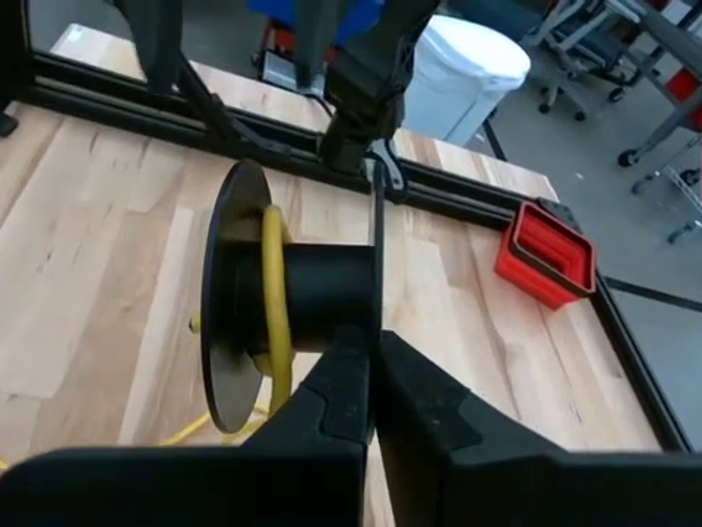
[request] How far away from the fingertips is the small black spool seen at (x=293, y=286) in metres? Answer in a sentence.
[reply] The gap from the gripper tips to the small black spool seen at (x=293, y=286) is around 0.024 meters.
